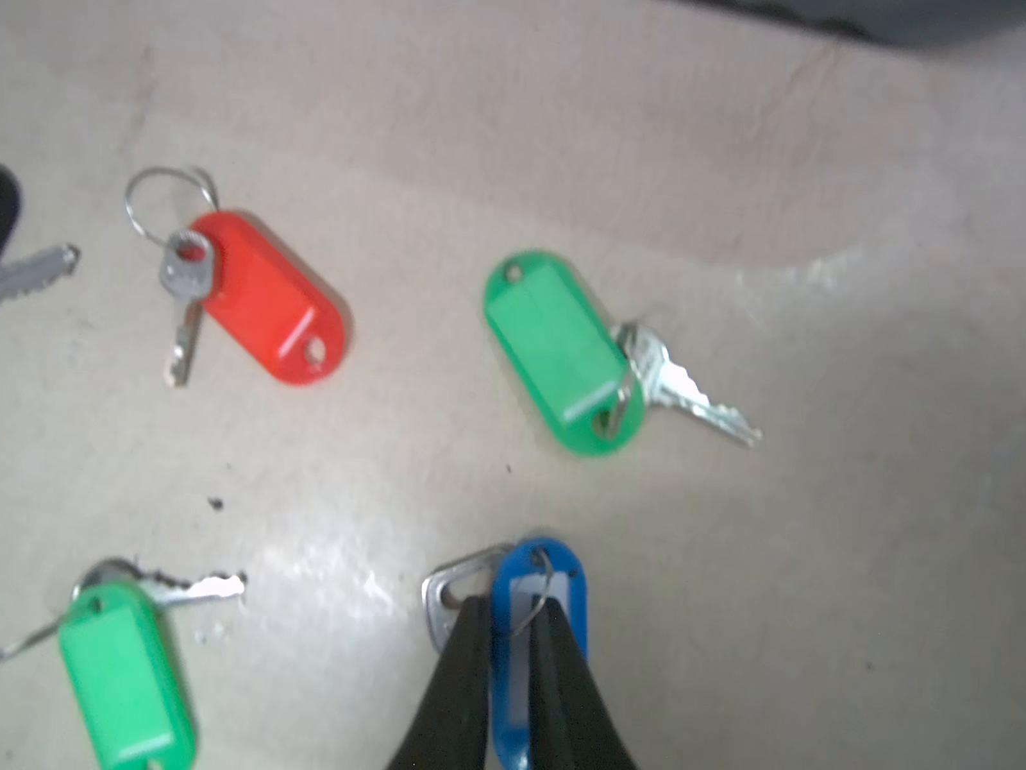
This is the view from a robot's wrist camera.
I'm about to grab the green-tagged key near [572, 367]. How wide is it? Measure in centimeters. Just the number.
=> 2.3
What's your best estimate of how long the green-tagged key near [572, 367] is? Measure in centimeters. Just the number.
=> 4.9
